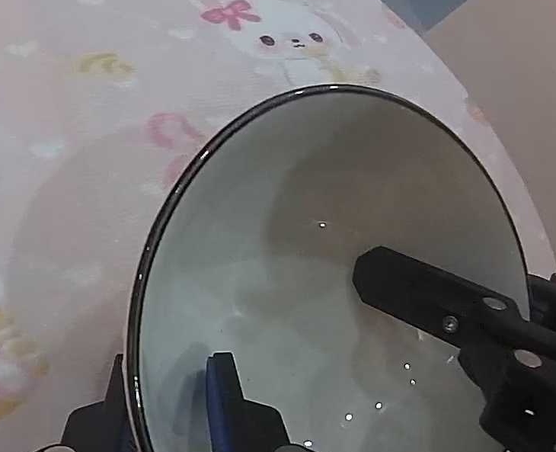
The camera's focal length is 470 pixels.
depth from camera for the spot at (60,98) About 0.142 meters from the camera.
Depth reading at the spot at (10,335)? Maybe 0.112 meters.
Please determine whether the spot at (451,17) is closer to the camera than the spot at (53,122). (Y/N) N
Identify the one closer to the camera: the spot at (413,201) or the spot at (46,295). Should be the spot at (46,295).
Estimate depth: the spot at (455,160). Roughly 0.137 meters.
Estimate how far the spot at (46,295) lies from the spot at (10,335) in the physical scene. It's about 0.016 meters.
